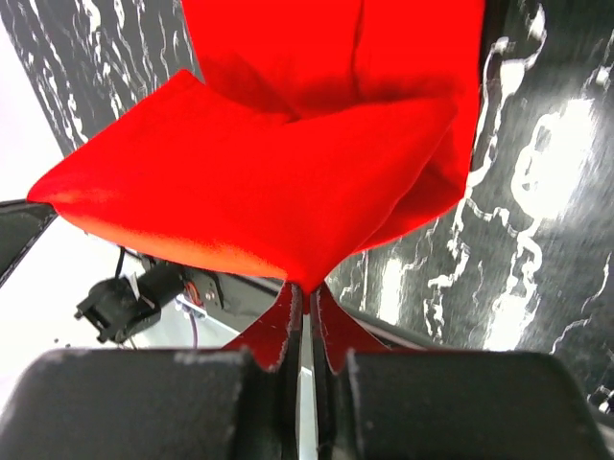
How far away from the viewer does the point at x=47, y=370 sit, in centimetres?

3.3 centimetres.

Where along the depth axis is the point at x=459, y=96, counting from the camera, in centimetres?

24.2 centimetres.

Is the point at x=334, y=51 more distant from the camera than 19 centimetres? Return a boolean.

True

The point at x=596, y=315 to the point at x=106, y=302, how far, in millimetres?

549 millimetres.

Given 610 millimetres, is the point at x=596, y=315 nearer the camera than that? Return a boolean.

True

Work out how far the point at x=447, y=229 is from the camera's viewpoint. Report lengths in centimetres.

30.7 centimetres.

